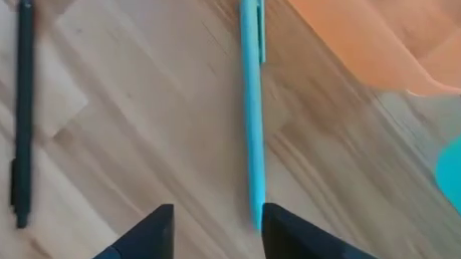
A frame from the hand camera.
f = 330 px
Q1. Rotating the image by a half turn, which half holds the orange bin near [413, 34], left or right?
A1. left

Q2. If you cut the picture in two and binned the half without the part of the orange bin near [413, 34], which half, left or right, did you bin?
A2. left

